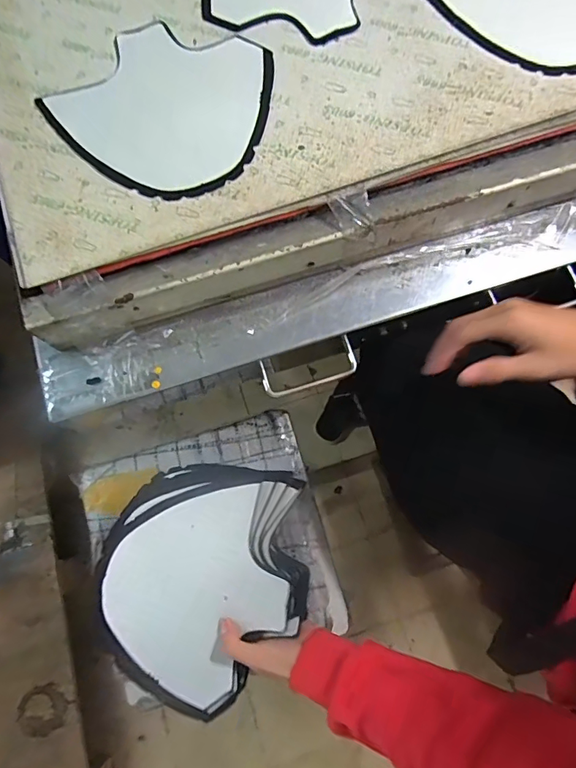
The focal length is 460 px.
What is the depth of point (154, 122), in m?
0.440
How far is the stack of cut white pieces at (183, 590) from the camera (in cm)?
47.7
